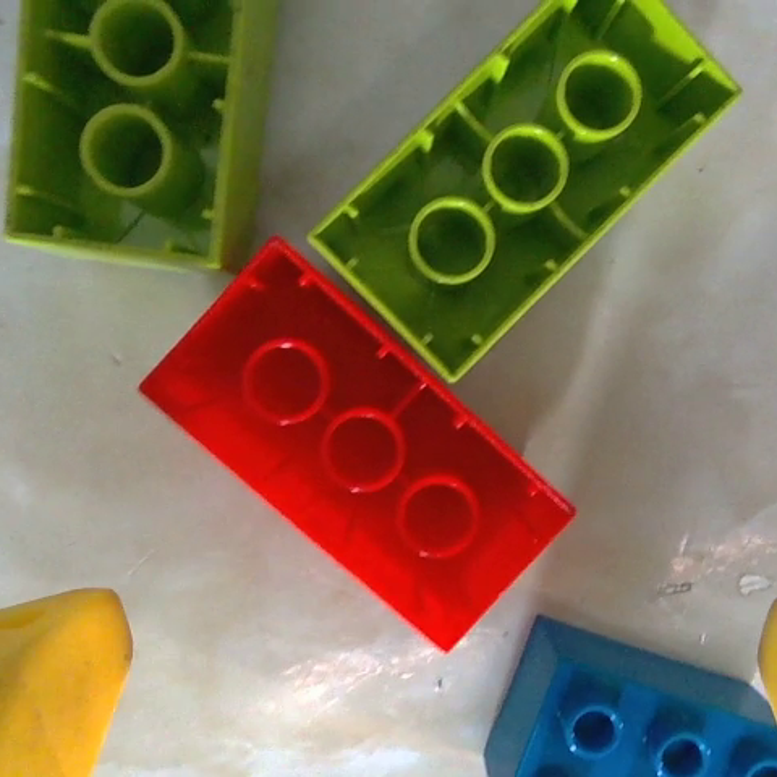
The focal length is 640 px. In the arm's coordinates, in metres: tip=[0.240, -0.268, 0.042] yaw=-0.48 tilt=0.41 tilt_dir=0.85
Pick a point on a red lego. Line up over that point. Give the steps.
Red lego: pixel (356, 442)
Spot straight below the gripper: (439, 603)
Gap right in the image ≈ -0.013 m
Gap up in the image ≈ 0.026 m
Image right, in the arm's axes = (cos(yaw), sin(yaw)) = (cos(-0.48), sin(-0.48)) = (0.887, -0.462)
Image up, in the arm's axes = (-sin(yaw), cos(yaw)) = (0.462, 0.887)
Move = gap right * image right + gap up * image up = -0.013 * (0.887, -0.462) + 0.026 * (0.462, 0.887) = (0.000, 0.029) m
Target = tip + move = (0.240, -0.268) + (0.000, 0.029) = (0.240, -0.239) m
Length of the move = sqrt(0.000^2 + 0.029^2) = 0.029 m
Lined up before moving (within 0.02 m)? 0.029 >= 0.02, so no
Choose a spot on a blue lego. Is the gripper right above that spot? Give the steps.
Blue lego: pixel (628, 734)
Spot straight below the gripper: (439, 603)
Gap right in the image ≈ 0.034 m
Gap up in the image ≈ -0.025 m
Image right, in the arm's axes = (cos(yaw), sin(yaw)) = (cos(-0.48), sin(-0.48)) = (0.887, -0.462)
Image up, in the arm's axes = (-sin(yaw), cos(yaw)) = (0.462, 0.887)
Move = gap right * image right + gap up * image up = 0.034 * (0.887, -0.462) + (-0.025) * (0.462, 0.887) = (0.019, -0.038) m
Target = tip + move = (0.240, -0.268) + (0.019, -0.038) = (0.259, -0.306) m
Length of the move = sqrt(0.019^2 + (-0.038)^2) = 0.042 m
Lined up (within 0.02 m)? 0.042 >= 0.02, so no
